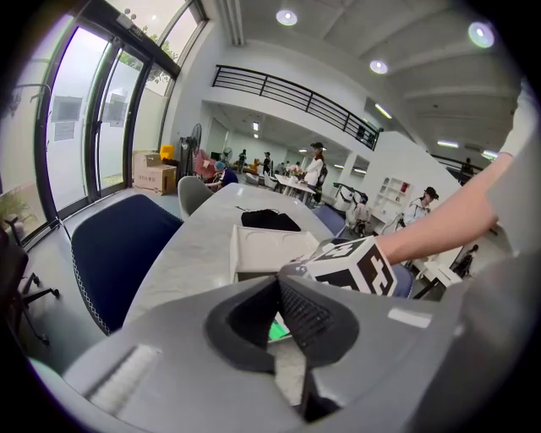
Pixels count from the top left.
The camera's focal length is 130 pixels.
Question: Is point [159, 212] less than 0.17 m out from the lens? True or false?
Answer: False

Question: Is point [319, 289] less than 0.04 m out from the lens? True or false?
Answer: False

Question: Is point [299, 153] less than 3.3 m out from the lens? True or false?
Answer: False

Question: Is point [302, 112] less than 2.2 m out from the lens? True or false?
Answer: False

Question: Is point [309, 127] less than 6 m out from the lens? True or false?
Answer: True

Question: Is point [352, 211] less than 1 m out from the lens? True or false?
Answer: False

